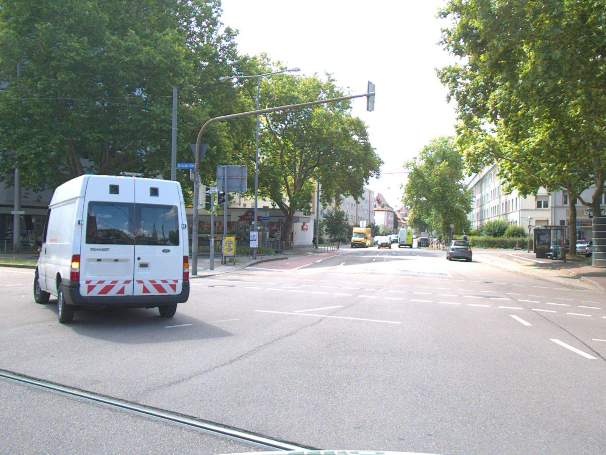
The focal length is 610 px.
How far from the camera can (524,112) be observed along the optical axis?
29.6 metres

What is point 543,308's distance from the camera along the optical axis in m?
12.9

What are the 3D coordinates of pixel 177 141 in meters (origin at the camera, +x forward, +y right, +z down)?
(36.33, -7.43, -4.87)

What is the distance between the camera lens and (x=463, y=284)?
19366 millimetres

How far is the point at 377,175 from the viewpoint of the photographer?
61.2 metres

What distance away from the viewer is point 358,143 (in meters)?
58.5

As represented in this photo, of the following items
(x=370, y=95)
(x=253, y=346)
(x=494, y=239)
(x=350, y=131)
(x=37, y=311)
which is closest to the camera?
(x=253, y=346)

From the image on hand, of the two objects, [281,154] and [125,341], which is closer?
[125,341]

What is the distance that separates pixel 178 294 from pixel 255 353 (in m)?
2.57

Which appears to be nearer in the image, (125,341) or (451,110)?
(125,341)

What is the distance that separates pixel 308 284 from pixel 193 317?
7.92 meters

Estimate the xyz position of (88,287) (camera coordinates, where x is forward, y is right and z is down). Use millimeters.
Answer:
(9065, -3183, 844)

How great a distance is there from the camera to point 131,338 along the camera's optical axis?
8826 millimetres

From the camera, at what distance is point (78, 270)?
9.21 meters

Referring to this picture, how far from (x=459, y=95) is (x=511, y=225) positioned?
4496 centimetres

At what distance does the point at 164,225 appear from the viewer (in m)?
10.6

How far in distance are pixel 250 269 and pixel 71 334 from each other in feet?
57.9

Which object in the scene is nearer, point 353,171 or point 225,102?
point 225,102

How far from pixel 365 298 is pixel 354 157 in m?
45.7

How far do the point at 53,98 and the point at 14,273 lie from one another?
1712 centimetres

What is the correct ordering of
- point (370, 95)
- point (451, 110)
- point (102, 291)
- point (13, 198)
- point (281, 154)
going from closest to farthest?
point (102, 291) < point (370, 95) < point (451, 110) < point (13, 198) < point (281, 154)

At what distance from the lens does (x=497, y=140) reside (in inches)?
1607

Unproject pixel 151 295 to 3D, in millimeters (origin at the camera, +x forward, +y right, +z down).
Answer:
(9551, -2362, 1003)
